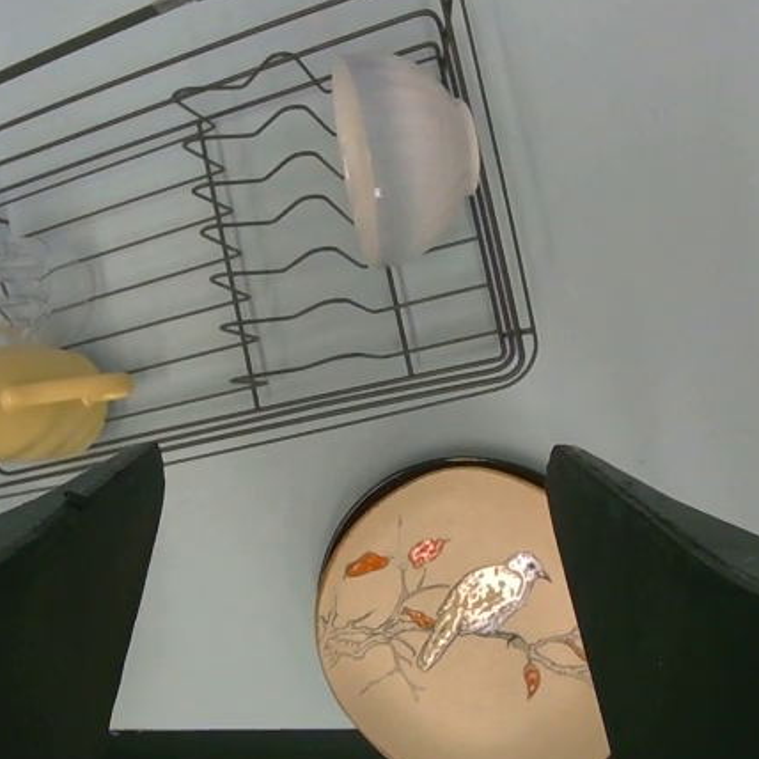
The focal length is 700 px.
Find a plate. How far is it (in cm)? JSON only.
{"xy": [447, 633], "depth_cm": 44.4}
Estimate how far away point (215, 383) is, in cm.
49.5
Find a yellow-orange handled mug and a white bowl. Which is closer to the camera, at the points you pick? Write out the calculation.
Yellow-orange handled mug: at (9, 403), depth ≈ 41.4 cm
White bowl: at (408, 137), depth ≈ 34.2 cm
Compare the depths: 34.2 < 41.4
Closer: white bowl
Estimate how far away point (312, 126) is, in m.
0.474
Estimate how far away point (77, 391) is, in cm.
44.0
